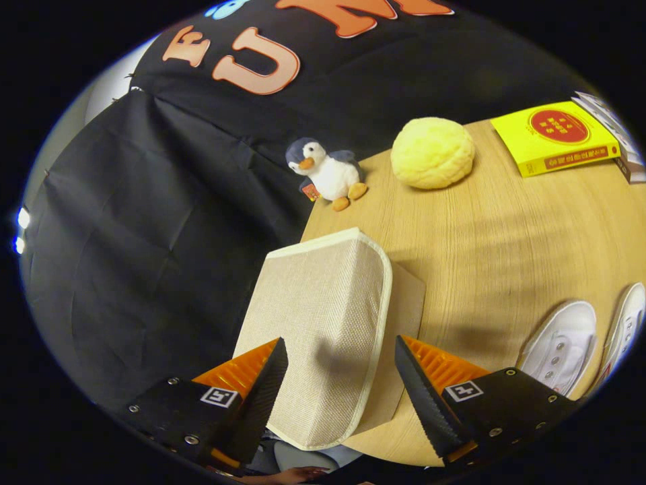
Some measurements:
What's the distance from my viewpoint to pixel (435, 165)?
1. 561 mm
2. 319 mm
2
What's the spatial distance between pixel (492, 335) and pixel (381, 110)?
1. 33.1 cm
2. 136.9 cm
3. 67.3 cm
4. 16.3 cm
3
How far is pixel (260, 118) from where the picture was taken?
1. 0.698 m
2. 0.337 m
1
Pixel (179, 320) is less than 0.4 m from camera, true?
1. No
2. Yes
1
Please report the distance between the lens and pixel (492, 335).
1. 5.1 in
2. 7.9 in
2
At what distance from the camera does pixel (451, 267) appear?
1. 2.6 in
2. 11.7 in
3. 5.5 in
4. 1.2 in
2
